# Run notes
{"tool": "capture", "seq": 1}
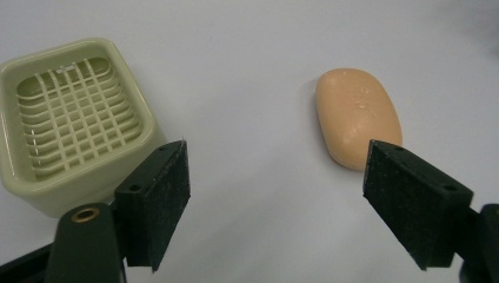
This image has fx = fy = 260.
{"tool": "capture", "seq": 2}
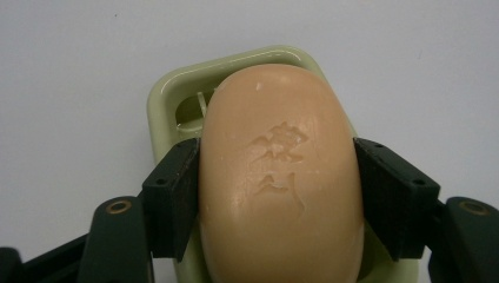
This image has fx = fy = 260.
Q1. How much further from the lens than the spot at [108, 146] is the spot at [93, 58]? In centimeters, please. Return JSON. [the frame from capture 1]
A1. {"result_cm": 4.0}

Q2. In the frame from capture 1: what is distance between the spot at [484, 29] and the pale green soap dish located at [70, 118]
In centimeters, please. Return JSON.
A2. {"result_cm": 42.1}

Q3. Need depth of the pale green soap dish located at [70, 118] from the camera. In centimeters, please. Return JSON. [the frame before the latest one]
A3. {"result_cm": 17.8}

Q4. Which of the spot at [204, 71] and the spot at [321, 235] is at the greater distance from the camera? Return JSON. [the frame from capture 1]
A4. {"result": "spot at [204, 71]"}

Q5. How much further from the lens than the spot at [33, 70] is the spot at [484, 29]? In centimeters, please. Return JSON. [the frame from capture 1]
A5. {"result_cm": 10.0}

